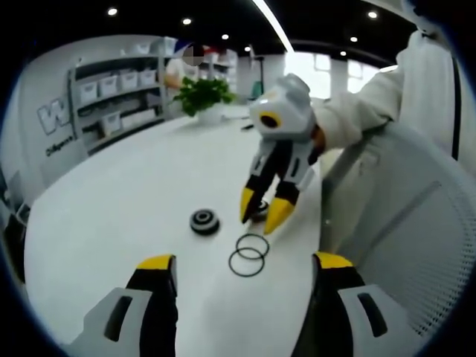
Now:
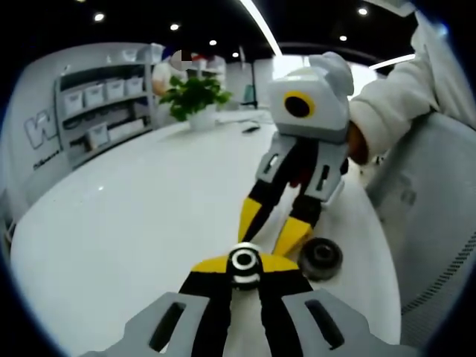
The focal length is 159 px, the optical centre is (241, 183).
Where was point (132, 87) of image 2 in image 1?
[145, 79]
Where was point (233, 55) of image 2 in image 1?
[245, 49]
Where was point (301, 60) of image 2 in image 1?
[312, 58]
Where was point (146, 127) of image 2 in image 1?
[158, 116]
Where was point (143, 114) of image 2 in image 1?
[155, 104]
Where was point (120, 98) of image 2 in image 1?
[133, 89]
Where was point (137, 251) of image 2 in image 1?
[158, 203]
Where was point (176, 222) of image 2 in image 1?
[184, 188]
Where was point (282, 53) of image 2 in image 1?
[294, 50]
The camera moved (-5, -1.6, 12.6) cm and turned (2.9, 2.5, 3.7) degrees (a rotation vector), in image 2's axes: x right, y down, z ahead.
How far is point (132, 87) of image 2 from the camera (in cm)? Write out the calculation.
In image 1: (145, 79)
Lens distortion: too large to triangulate
Depth by eye ~ 147.6 cm
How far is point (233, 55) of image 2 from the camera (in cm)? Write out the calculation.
In image 1: (245, 49)
Lens distortion: too large to triangulate
Depth by eye ~ 391.5 cm
